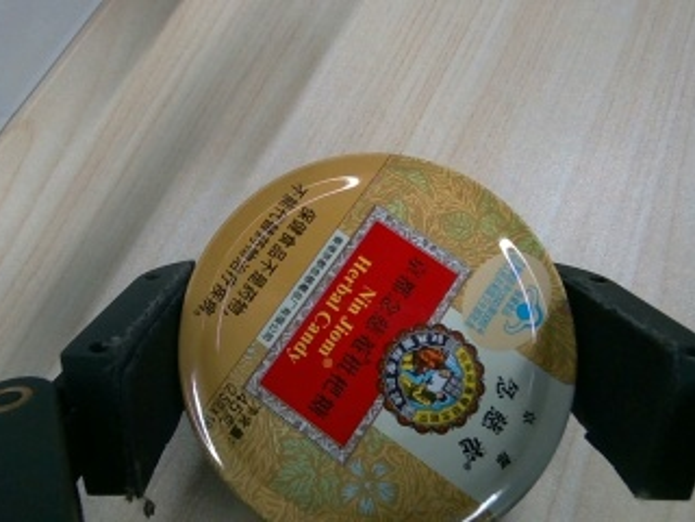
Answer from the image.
Query: Distance from the herbal candy tin at pixel (376, 338) to the spot at pixel (659, 296) in inches?
Result: 3.3
Query: Distance from the spot at pixel (433, 33) to the spot at pixel (329, 109) in inches?
Result: 1.5
Query: Distance from the spot at pixel (305, 40) to the spot at pixel (513, 309) in inches?
Result: 3.6
Query: Is the spot at pixel (305, 40) nearer the camera than the herbal candy tin at pixel (376, 338) is?
Result: nope
Query: How much distance separates the camera from the spot at pixel (513, 309) in inches?
Result: 3.0
